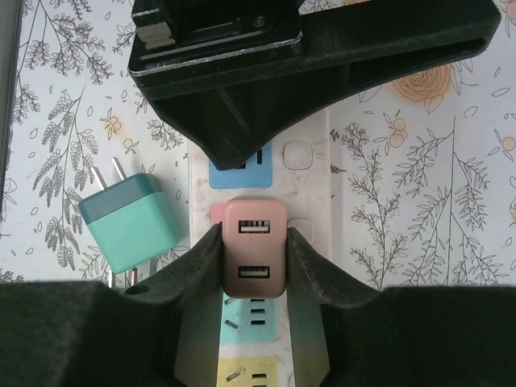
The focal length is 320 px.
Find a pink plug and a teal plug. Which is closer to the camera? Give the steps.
Pink plug: at (253, 270), depth ≈ 12.5 cm
Teal plug: at (129, 222), depth ≈ 17.1 cm
Comparison: 12.5 < 17.1
Closer: pink plug
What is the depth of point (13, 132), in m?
0.20
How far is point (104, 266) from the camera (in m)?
0.20
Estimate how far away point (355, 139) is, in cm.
20.5
